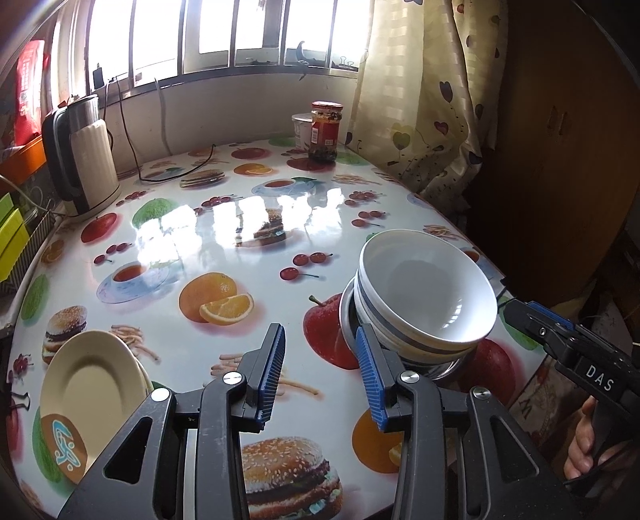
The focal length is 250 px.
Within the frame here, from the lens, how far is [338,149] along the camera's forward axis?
597mm

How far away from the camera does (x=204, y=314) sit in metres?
0.220

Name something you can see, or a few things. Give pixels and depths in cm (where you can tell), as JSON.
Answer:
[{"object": "heart-patterned beige curtain", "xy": [416, 99], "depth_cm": 48.5}, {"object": "black-and-cream electric kettle", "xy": [79, 156]}, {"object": "red label", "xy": [324, 132], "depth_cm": 45.5}, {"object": "glossy oilcloth-covered table", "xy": [223, 224], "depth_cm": 32.3}, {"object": "grey-blue band", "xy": [383, 322]}]

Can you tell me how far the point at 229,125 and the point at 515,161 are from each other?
1024mm

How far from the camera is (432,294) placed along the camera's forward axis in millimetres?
183

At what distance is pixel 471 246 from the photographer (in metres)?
0.341

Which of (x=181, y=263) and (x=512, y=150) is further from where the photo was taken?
(x=512, y=150)

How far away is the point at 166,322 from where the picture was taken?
207mm

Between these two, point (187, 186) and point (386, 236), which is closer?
point (386, 236)

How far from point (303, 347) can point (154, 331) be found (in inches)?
5.87

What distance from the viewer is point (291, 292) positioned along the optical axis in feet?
0.823

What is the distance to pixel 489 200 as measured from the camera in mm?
823

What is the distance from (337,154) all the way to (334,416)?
56.0 cm

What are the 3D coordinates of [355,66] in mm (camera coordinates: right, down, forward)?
(117, -636, 575)

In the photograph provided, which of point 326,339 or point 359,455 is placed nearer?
point 359,455

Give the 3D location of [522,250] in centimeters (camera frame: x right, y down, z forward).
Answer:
(81.8, -7.3, 73.3)

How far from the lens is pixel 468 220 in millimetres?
927

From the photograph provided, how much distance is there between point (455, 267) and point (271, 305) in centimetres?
17.3
